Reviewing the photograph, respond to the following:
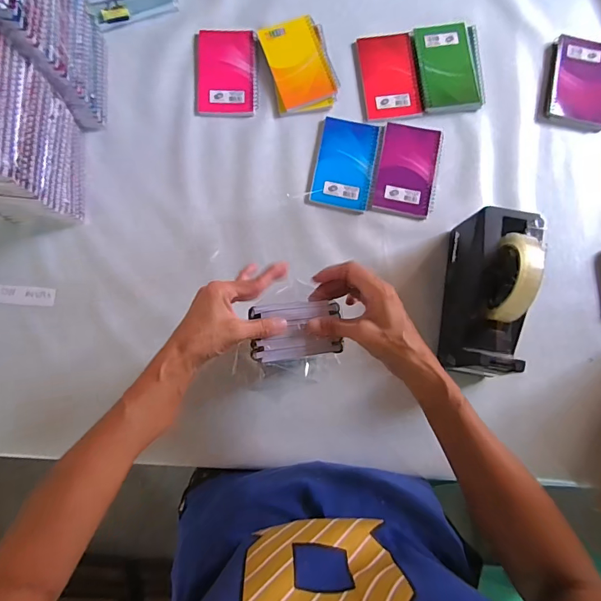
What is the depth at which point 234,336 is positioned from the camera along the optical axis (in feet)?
1.248

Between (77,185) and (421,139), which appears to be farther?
(421,139)

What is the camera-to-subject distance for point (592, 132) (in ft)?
2.113

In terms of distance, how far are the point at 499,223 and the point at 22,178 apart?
1.783 feet

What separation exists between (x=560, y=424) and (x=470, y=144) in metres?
0.419

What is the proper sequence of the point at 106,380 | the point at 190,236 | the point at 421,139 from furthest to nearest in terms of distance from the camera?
1. the point at 421,139
2. the point at 190,236
3. the point at 106,380

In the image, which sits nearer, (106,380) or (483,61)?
(106,380)

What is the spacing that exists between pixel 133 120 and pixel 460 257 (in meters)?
0.501

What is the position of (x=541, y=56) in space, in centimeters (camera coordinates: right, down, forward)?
(36.2, -37.0, 64.9)

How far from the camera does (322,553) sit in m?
0.307

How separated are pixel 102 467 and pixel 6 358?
1.000 feet

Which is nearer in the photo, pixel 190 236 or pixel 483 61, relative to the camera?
pixel 190 236

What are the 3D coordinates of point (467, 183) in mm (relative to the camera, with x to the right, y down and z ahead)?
(242, -172, 615)

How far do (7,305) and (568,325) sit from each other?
78.5 centimetres

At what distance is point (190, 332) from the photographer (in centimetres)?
37.2

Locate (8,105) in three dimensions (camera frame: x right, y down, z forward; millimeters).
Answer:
(-285, -190, 373)

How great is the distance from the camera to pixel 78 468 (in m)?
0.316

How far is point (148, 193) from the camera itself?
0.563 m

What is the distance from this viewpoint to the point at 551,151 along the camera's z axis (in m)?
0.633

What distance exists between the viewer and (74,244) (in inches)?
21.08

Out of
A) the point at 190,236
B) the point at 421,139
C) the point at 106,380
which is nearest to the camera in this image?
the point at 106,380

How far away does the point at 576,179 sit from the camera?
0.634 metres

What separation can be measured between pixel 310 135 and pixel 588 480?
0.607 m
